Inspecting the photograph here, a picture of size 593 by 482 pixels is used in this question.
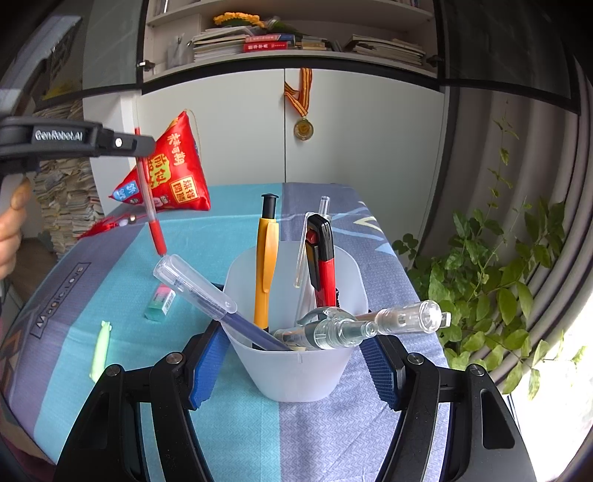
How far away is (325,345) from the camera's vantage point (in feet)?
0.309

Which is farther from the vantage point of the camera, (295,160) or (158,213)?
(295,160)

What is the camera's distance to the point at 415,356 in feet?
0.247

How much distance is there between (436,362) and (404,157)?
0.674 meters

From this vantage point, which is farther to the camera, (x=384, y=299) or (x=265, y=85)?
(x=265, y=85)

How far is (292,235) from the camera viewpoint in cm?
32.2

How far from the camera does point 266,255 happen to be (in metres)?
0.122

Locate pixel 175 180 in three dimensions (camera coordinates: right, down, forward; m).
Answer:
(-0.212, -0.130, 0.351)

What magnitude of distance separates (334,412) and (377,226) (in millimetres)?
286

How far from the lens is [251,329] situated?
0.105 m

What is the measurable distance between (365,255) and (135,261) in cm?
31.8

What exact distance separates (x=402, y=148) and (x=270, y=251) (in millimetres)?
700

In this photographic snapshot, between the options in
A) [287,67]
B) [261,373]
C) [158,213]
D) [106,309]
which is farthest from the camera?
[287,67]

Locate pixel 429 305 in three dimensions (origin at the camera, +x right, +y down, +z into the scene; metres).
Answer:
(0.044, 0.017, 0.065)

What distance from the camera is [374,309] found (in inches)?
8.50

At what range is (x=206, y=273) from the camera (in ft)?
0.840

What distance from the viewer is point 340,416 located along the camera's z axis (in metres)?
0.130

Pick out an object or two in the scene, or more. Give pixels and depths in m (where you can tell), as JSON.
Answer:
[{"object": "yellow pen", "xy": [268, 255], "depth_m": 0.123}, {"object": "frosted plastic cup", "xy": [297, 371], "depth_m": 0.103}, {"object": "leafy plant", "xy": [493, 282]}]
